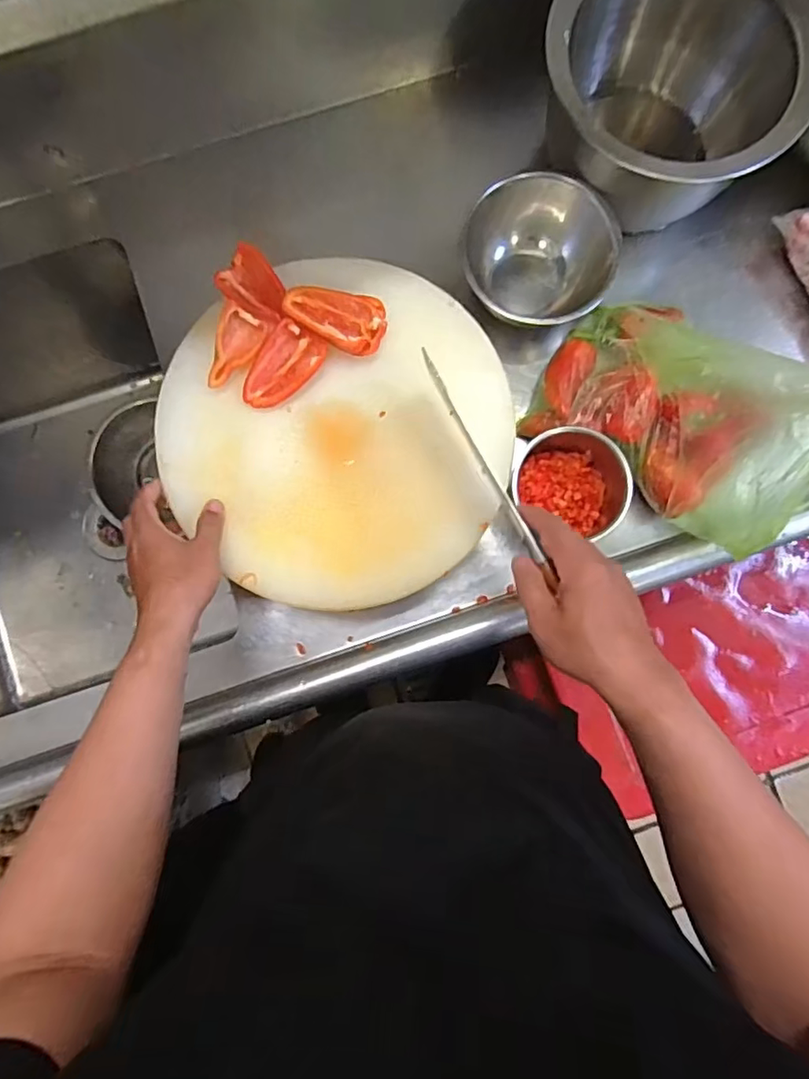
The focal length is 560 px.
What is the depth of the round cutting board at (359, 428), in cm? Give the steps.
Endpoints: (153, 433), (514, 433)
Physical size ≈ 36.6 cm
Size in the image = 514 − 153 = 361 px
Distance from the camera = focal length × physical size ÷ size in the image = 560 × 36.6 ÷ 361 = 56.8 cm
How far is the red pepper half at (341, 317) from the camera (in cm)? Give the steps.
Endpoints: (282, 309), (387, 329)
Physical size ≈ 10.6 cm
Size in the image = √((387 − 282)² + (329 − 309)²) = 107 px
Distance from the camera = focal length × physical size ÷ size in the image = 560 × 10.6 ÷ 107 = 55.5 cm
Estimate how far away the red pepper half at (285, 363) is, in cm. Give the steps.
Endpoints: (304, 328), (255, 409)
Physical size ≈ 9.5 cm
Size in the image = √((304 − 255)² + (409 − 328)²) = 95 px
Distance from the camera = focal length × physical size ÷ size in the image = 560 × 9.5 ÷ 95 = 56.0 cm
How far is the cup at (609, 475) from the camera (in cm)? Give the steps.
Endpoints: (523, 450), (631, 502)
Physical size ≈ 12.5 cm
Size in the image = √((631 − 523)² + (502 − 450)²) = 120 px
Distance from the camera = focal length × physical size ÷ size in the image = 560 × 12.5 ÷ 120 = 58.3 cm
